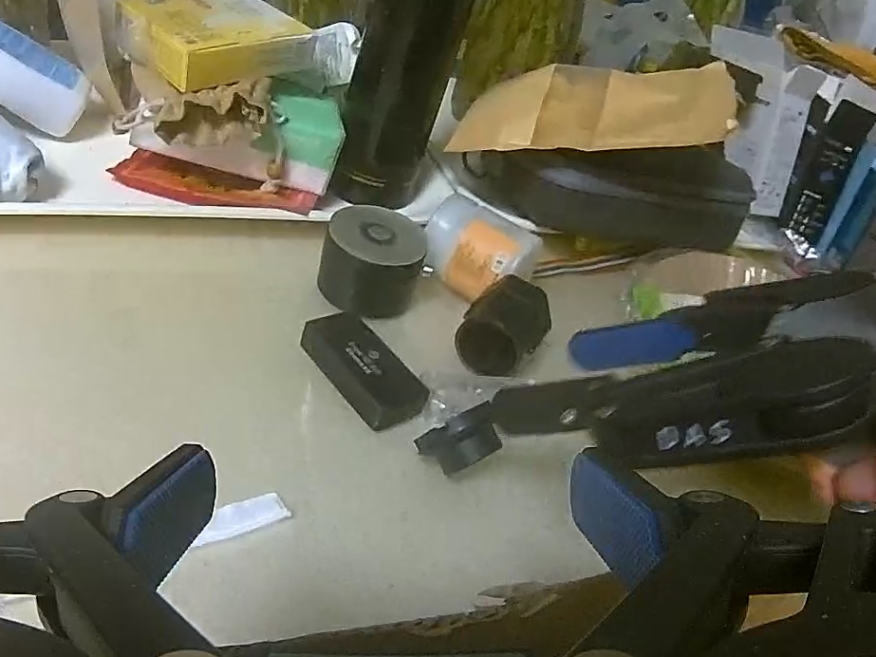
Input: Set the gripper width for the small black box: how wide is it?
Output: Looks like 1.3 inches.
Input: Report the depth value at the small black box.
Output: Around 13.8 inches.
